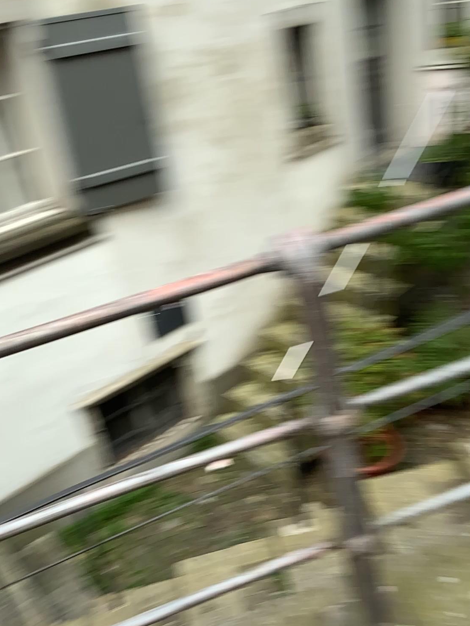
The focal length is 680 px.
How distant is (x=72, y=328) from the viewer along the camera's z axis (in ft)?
3.06

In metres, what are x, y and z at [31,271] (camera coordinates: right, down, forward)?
(-1.30, -0.26, 4.39)

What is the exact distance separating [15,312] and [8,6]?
1775mm

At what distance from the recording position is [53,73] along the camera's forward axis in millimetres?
4231

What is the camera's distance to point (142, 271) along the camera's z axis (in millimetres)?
4948

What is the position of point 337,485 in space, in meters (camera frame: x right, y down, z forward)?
(0.19, 0.32, 1.25)

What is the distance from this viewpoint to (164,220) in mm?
4985

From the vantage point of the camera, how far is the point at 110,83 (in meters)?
4.44

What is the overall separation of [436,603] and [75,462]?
3.86 meters

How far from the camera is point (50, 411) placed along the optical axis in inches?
189

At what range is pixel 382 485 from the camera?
3576 mm

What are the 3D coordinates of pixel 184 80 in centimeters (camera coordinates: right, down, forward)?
(-36, -165, 489)

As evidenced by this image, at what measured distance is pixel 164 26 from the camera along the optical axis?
469 centimetres

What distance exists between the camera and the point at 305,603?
5.24 feet
